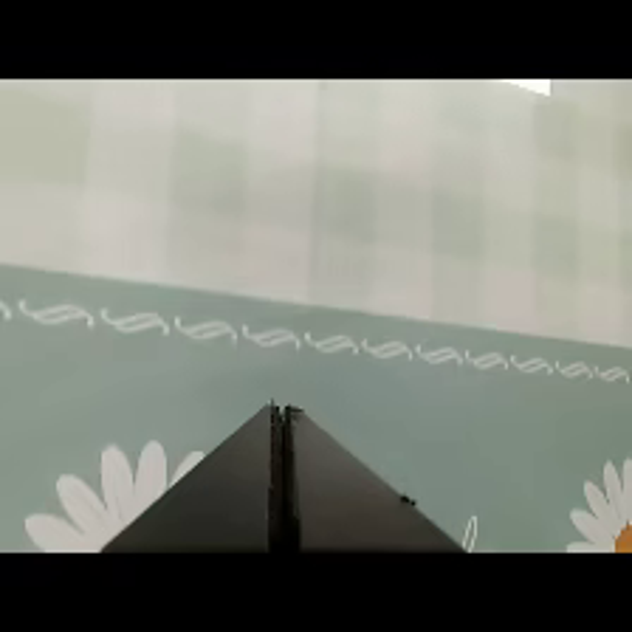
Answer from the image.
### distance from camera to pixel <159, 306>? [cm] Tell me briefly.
31.9 cm or so.

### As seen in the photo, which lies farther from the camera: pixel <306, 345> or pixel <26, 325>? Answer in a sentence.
The more distant is pixel <306, 345>.

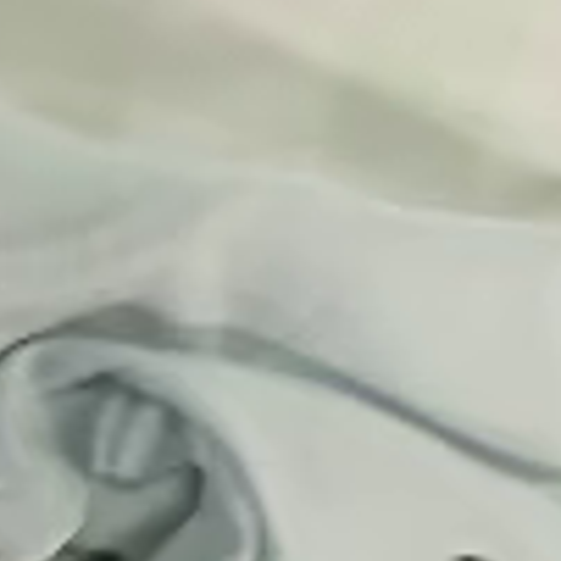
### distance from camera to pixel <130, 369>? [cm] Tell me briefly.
22.7 cm or so.

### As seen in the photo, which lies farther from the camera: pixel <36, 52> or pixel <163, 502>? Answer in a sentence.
The more distant is pixel <163, 502>.

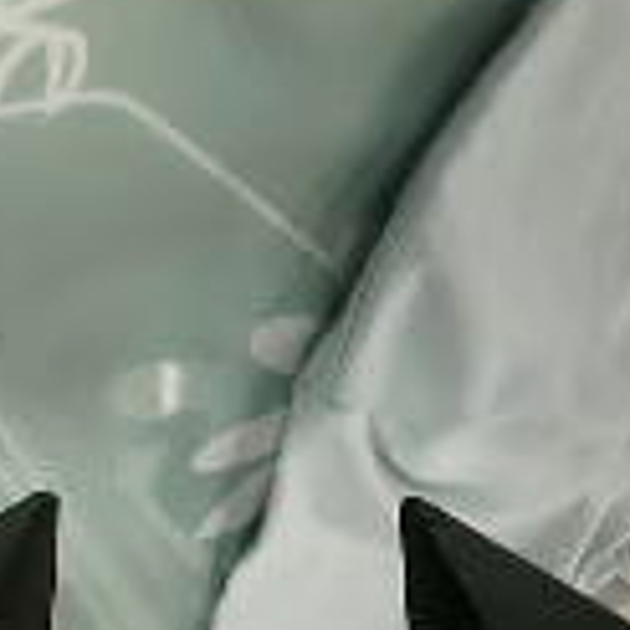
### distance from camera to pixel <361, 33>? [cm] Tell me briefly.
18.3 cm or so.

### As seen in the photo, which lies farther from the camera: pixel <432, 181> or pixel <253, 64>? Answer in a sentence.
The more distant is pixel <432, 181>.

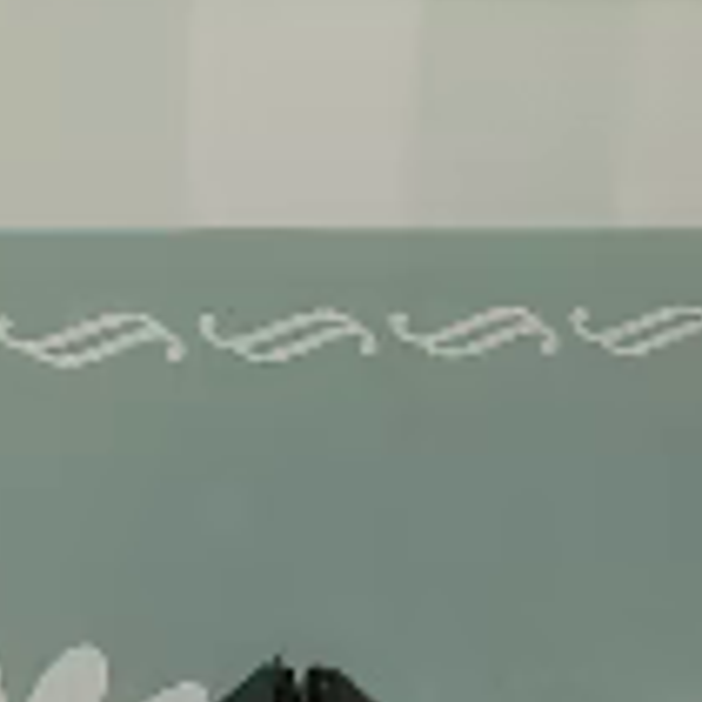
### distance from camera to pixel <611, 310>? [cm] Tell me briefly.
30.2 cm or so.

